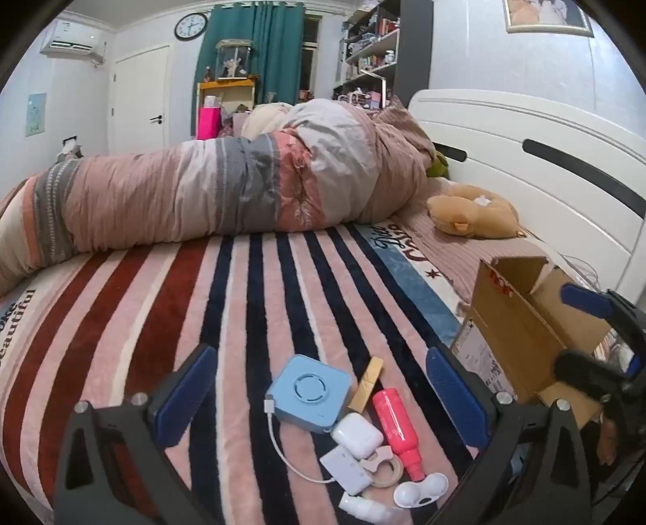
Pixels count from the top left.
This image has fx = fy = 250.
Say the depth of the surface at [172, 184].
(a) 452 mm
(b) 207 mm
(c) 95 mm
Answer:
(a)
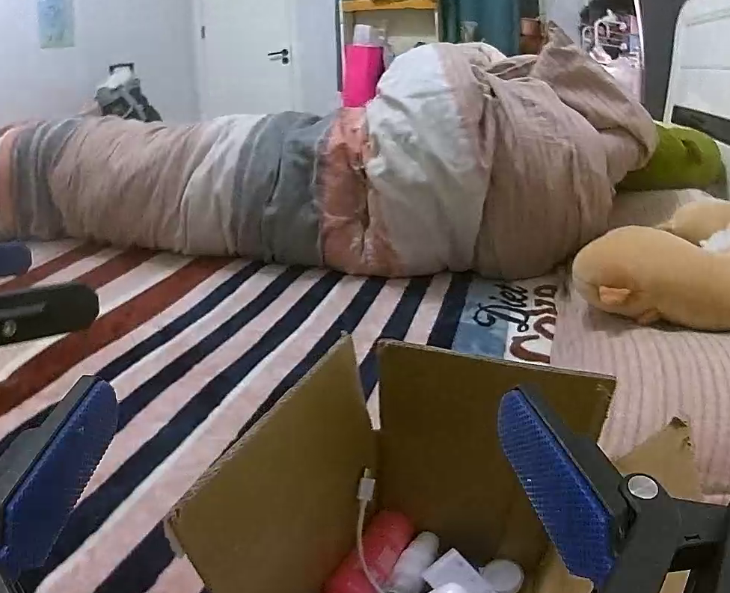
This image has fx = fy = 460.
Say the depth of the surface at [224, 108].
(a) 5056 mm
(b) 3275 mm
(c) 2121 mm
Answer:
(b)
